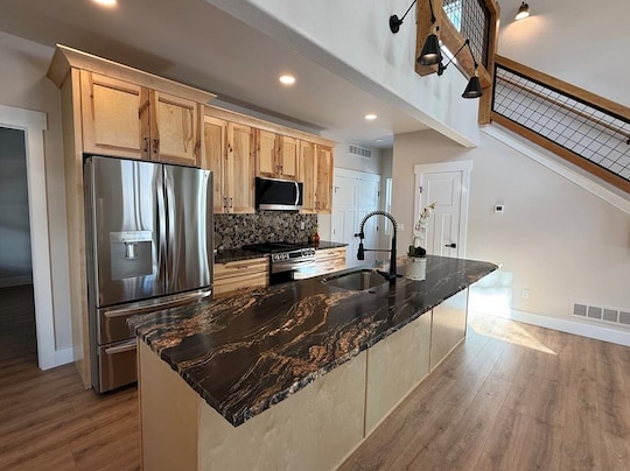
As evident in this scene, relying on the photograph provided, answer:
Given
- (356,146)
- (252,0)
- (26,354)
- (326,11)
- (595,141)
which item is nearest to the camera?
(252,0)

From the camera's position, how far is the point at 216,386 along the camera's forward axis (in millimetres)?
900

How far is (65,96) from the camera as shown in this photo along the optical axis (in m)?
2.35

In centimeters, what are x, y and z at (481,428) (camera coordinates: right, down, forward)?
(109, 127, 202)

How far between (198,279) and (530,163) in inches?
163

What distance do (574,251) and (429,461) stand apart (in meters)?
3.28

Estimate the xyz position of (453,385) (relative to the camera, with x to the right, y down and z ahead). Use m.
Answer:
(1.13, 1.22, 2.50)

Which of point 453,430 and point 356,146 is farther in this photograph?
point 356,146

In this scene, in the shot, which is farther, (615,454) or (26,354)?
(26,354)

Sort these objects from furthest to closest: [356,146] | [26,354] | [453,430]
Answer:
1. [356,146]
2. [26,354]
3. [453,430]

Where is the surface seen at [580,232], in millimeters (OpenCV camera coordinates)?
(3134, -38, 3591)

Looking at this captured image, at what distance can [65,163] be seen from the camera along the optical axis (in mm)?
2565

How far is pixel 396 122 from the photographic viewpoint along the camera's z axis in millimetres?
4278

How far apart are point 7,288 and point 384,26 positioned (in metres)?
6.67

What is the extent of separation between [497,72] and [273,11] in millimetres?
4376

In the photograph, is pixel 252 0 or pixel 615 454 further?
pixel 615 454

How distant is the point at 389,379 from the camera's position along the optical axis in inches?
79.0

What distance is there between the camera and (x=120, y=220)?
2.22 m

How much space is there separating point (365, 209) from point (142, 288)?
15.7 feet

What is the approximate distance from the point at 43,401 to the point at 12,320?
225 cm

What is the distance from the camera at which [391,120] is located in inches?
164

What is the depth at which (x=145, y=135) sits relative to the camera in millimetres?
2412

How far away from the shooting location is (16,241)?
5179mm
